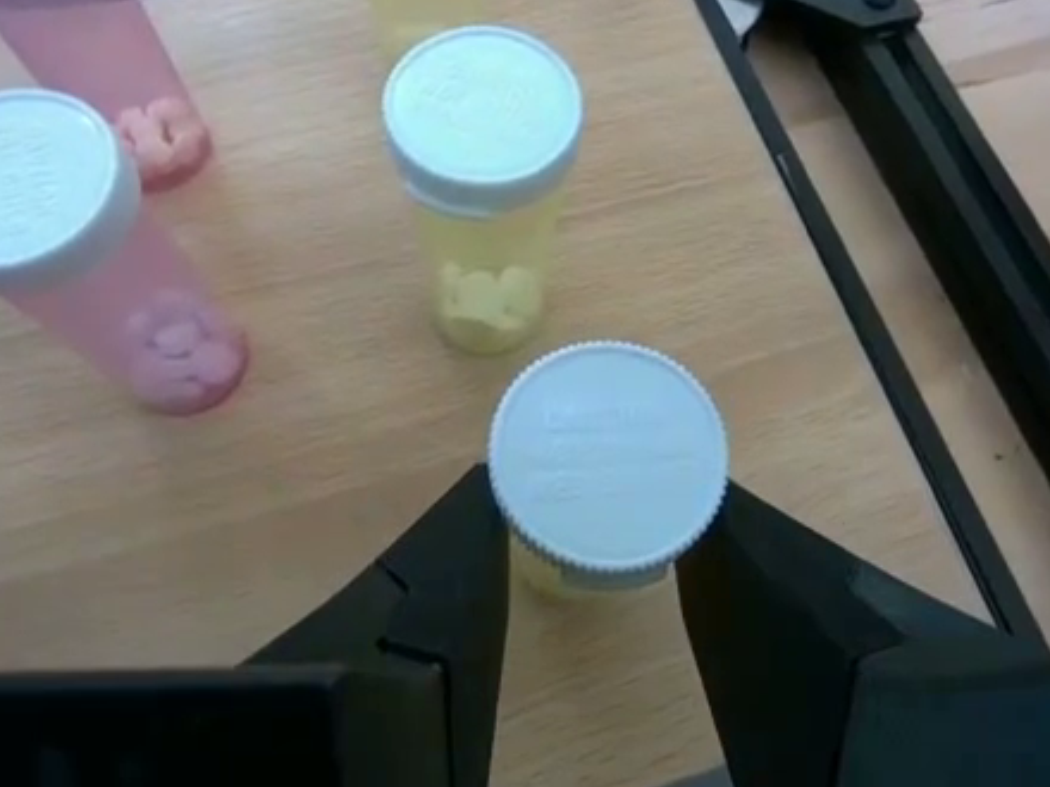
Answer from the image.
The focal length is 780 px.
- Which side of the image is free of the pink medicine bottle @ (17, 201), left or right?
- Right
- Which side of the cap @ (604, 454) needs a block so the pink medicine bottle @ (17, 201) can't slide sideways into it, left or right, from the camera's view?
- Left
